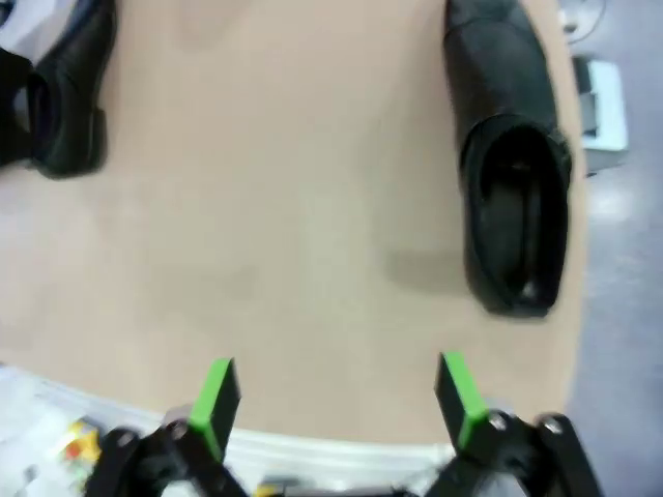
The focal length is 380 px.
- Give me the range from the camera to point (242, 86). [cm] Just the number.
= 32.0
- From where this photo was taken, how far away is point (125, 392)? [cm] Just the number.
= 43.0
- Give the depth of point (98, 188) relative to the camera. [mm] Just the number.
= 384
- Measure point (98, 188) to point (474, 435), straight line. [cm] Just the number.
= 44.9
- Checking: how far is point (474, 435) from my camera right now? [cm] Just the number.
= 8.9
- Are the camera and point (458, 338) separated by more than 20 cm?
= yes
